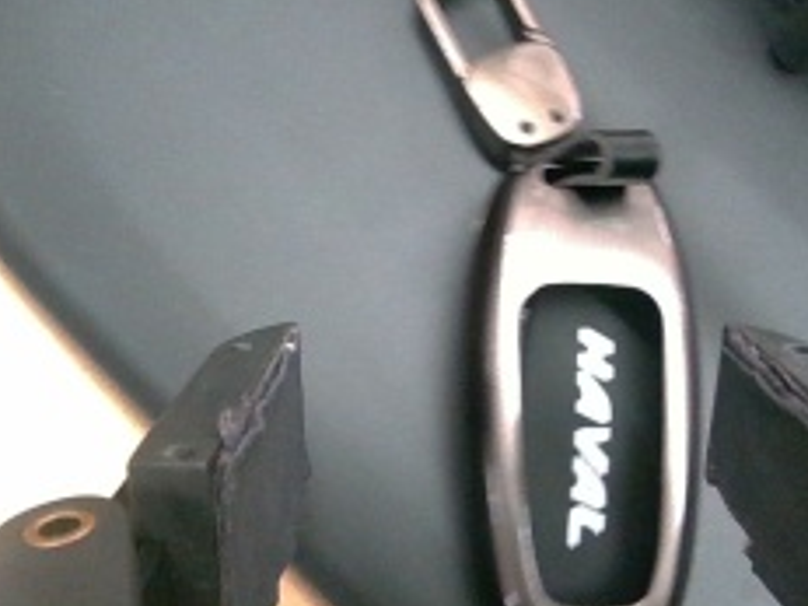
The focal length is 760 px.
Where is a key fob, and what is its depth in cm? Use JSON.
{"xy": [585, 341], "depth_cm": 12.9}
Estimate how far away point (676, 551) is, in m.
0.12
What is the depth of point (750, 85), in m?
0.16
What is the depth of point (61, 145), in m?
0.15
